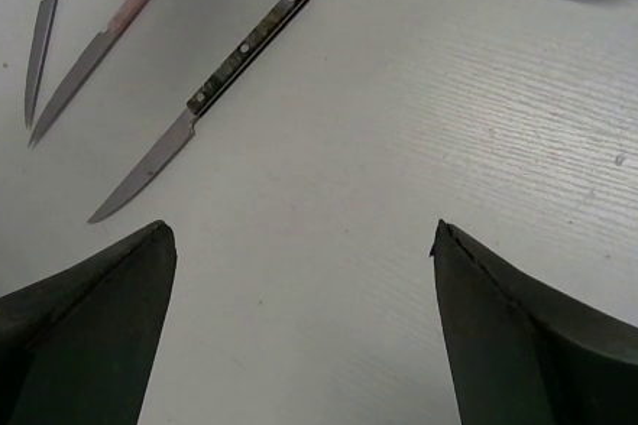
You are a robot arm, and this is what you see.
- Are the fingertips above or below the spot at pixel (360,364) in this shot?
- above
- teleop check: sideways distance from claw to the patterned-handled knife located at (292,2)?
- 0.018 m to the left
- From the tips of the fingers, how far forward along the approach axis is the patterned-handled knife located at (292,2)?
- roughly 0.239 m
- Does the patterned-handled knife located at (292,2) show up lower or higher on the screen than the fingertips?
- higher
